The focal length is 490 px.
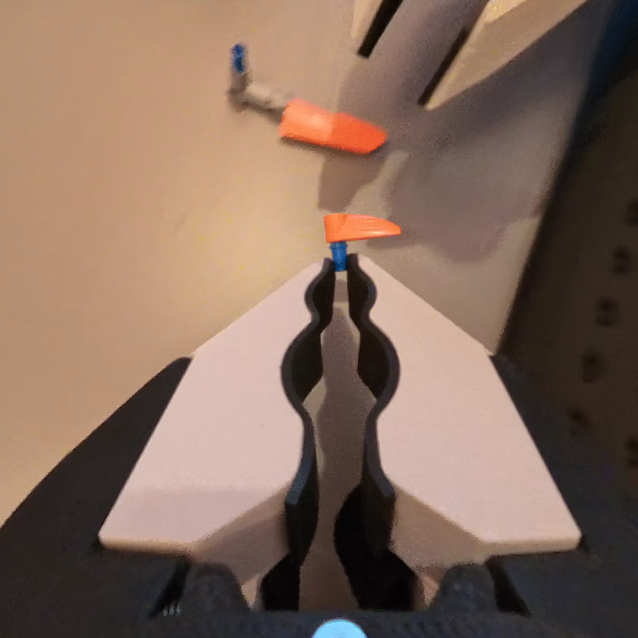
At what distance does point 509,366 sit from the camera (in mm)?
91

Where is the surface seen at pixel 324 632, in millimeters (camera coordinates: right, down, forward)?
(1, 33, 52)

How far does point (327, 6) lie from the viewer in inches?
7.95

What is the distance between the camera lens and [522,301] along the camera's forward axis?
186 mm

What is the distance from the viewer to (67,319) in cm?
17.0

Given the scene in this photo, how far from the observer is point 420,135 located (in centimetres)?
19.8

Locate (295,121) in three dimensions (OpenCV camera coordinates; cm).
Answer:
(-0.8, -7.5, 18.5)

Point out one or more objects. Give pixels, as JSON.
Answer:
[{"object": "small blue pin", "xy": [338, 252]}]

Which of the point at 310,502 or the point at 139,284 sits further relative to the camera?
the point at 139,284

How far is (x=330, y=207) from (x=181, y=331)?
0.072m

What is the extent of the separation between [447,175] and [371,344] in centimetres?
12.2

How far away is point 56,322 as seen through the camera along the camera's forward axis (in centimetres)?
16.9

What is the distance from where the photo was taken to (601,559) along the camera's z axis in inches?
2.36

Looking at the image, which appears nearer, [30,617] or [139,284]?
[30,617]

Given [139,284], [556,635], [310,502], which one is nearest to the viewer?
[556,635]

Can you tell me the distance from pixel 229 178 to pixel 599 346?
0.487 ft

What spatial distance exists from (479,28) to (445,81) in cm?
1.4

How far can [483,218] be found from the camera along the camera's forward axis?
0.641 feet
